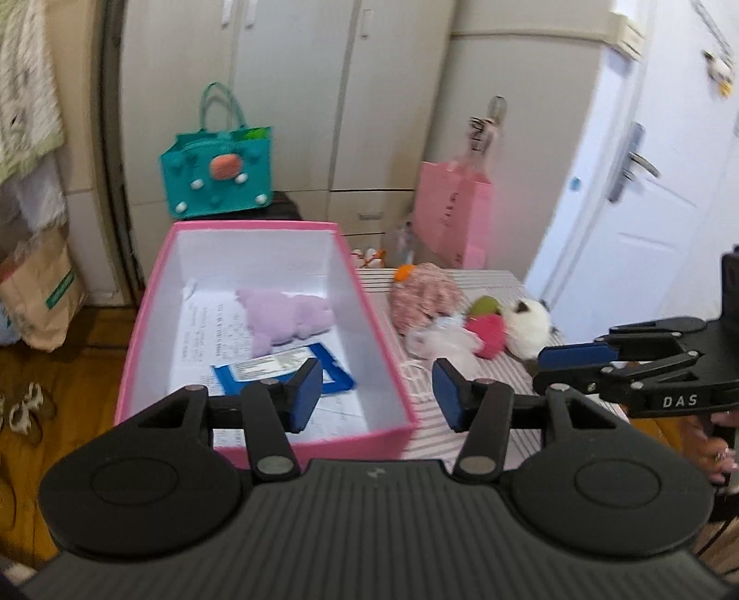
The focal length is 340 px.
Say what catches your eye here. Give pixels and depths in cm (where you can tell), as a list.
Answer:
- pink paper bag (453,213): 97.6 cm
- brown paper bag (41,295)
- white door (646,184): 71.1 cm
- red strawberry plush (487,330): 43.1 cm
- white cat plush (529,328): 42.5 cm
- lilac plush toy (287,315): 39.4 cm

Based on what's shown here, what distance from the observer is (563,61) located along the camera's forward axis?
1.947 ft

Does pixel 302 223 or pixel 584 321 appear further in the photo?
pixel 584 321

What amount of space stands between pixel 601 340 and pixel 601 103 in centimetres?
64.8

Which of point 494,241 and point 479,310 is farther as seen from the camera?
point 494,241

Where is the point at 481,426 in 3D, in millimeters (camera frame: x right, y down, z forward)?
(26, 34, 75)

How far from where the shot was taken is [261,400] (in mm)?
90

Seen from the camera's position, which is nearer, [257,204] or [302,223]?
[302,223]

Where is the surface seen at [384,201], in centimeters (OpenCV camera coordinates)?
(4.1, -32.3, 130.2)

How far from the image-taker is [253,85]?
856 mm

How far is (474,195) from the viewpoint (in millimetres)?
859

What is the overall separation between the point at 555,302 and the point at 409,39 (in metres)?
0.953

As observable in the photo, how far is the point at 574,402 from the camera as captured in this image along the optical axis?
8.3 centimetres

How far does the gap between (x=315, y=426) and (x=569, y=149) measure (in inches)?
29.08

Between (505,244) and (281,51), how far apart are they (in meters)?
0.857

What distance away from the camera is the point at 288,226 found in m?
0.410

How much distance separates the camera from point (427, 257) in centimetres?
121.0

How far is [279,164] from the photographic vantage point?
1.048 meters
